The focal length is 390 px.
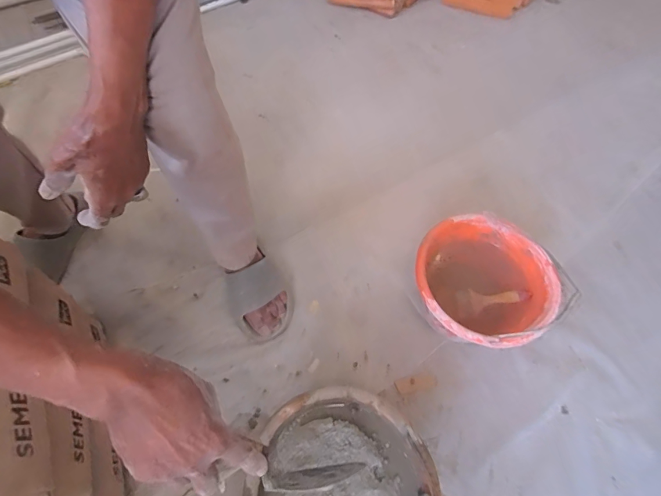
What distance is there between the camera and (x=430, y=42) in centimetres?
117.0

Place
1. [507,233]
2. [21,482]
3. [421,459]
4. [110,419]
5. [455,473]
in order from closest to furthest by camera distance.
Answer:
[110,419], [21,482], [421,459], [455,473], [507,233]

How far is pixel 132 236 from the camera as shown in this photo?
872mm

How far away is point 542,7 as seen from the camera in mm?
1365

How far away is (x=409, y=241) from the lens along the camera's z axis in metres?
0.866

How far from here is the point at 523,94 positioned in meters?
1.380

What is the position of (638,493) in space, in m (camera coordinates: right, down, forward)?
(0.503, 0.402, 0.630)

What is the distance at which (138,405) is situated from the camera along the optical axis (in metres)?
0.304

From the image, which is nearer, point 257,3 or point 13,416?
point 13,416

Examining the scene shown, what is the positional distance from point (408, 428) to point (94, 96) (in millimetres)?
531

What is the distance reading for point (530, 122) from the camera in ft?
4.391

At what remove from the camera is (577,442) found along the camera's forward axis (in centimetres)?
67.5

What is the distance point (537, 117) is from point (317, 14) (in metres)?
0.827

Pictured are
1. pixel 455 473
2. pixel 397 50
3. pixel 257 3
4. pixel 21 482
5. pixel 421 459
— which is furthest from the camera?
pixel 257 3

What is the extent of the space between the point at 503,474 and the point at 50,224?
0.932m

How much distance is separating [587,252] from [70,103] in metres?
1.406

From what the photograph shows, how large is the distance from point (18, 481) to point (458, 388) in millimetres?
648

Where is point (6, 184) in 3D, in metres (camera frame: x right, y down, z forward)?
(-0.468, -0.092, 0.557)

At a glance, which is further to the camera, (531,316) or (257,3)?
(257,3)

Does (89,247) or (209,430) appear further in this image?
(89,247)

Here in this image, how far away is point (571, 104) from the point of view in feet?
4.258

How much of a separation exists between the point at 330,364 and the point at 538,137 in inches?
40.70

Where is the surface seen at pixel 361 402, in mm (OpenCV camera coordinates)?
(45, 223, 558)
